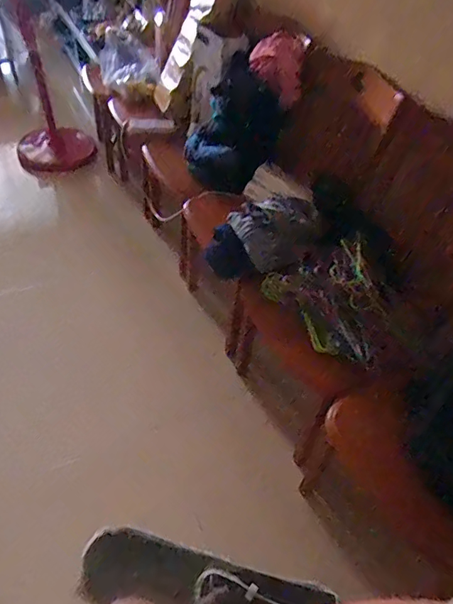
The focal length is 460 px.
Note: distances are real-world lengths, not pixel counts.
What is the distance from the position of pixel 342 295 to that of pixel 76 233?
1.931 meters

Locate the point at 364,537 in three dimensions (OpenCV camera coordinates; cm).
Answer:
(30.2, 51.5, 101.5)

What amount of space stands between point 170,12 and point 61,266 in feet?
4.401

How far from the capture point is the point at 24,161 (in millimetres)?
2513

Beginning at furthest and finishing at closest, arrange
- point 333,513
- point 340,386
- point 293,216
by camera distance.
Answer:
point 293,216
point 340,386
point 333,513

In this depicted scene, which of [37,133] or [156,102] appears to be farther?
[37,133]

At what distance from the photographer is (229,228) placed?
1359 millimetres

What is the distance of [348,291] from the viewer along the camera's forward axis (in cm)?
112.8

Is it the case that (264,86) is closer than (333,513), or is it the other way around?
(333,513)

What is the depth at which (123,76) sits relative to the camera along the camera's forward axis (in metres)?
2.065

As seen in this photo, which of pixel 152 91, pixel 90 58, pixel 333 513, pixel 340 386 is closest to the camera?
pixel 333 513

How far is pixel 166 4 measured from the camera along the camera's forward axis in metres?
2.201

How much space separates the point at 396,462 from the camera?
98.3 cm

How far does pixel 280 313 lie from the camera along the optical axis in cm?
126.9

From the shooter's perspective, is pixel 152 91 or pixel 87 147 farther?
pixel 87 147

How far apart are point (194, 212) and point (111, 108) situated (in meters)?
0.905

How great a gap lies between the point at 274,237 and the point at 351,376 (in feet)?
1.405

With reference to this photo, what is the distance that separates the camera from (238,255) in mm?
1389

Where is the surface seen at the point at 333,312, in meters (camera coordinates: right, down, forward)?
(0.266, 0.025, 1.147)

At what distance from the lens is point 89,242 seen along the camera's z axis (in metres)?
2.571

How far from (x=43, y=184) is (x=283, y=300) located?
201.2 centimetres

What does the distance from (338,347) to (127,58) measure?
1.693 meters

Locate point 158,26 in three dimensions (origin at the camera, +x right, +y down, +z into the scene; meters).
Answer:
(-0.321, -1.293, 2.141)
